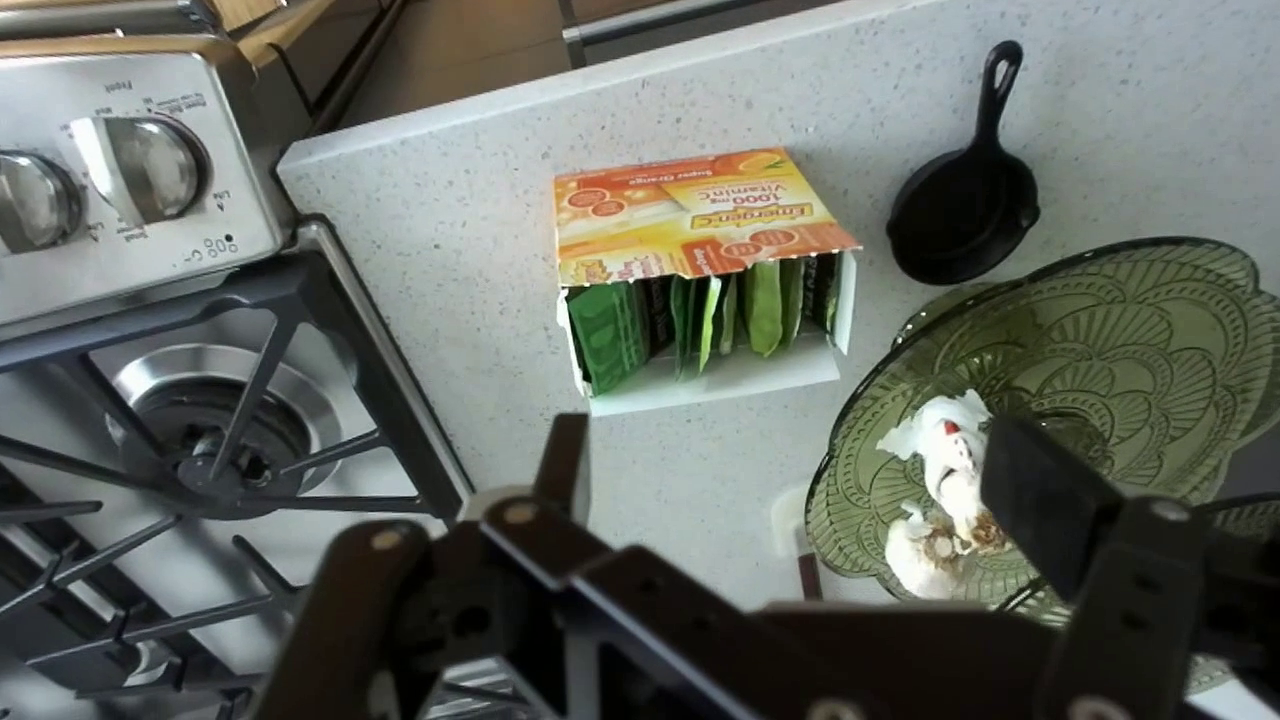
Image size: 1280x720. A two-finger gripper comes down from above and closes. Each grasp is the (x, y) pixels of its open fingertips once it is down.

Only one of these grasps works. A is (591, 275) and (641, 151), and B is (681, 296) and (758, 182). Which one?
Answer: B

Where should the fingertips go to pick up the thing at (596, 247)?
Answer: [[548, 209], [666, 288]]

